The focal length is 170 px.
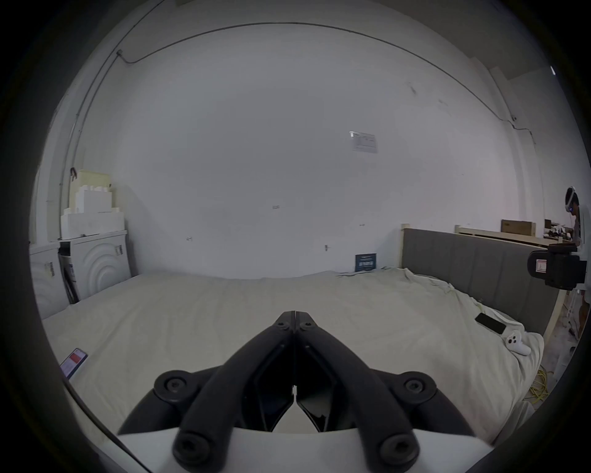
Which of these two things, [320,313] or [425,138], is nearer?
[320,313]

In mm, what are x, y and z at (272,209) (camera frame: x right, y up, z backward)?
(-158, 183, -1140)

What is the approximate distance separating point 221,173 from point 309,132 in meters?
0.686

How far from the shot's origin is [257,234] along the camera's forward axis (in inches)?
45.22

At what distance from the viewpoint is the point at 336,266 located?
121.9cm

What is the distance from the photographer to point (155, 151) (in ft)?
3.276

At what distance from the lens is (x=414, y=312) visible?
55.6 cm

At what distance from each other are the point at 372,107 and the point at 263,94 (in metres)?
0.897

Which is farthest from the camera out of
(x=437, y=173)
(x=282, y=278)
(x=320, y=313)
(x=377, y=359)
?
(x=437, y=173)

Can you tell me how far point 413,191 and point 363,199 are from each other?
51.2cm

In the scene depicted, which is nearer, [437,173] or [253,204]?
[253,204]

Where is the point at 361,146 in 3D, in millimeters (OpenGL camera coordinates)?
(496, 687, -1142)

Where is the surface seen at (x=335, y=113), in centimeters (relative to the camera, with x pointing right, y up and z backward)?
(30.3, 94.8, -109.4)

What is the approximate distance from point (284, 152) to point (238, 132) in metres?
0.377

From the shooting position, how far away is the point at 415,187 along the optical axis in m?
1.216

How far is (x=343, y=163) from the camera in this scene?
1.147 m

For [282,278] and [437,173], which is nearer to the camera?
[282,278]

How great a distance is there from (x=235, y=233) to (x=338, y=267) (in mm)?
762

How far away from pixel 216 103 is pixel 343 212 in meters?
1.308

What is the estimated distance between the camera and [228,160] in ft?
3.527

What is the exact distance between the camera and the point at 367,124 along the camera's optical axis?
3.688ft

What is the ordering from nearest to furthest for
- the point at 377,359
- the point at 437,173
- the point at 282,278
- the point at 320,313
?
the point at 377,359 < the point at 320,313 < the point at 282,278 < the point at 437,173

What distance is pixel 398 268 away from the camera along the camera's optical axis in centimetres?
109.9
